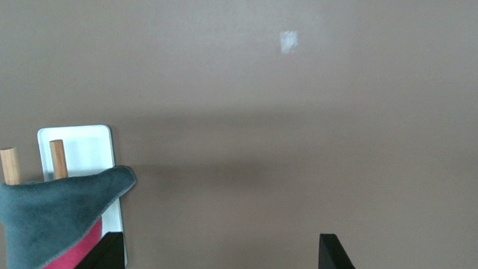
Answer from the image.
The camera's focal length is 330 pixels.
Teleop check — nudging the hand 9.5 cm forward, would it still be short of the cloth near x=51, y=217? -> Yes
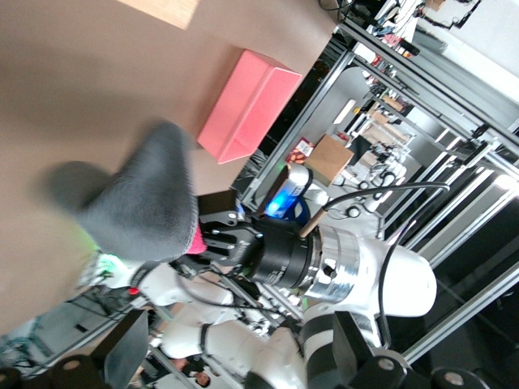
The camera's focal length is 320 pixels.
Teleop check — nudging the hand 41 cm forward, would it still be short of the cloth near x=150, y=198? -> No
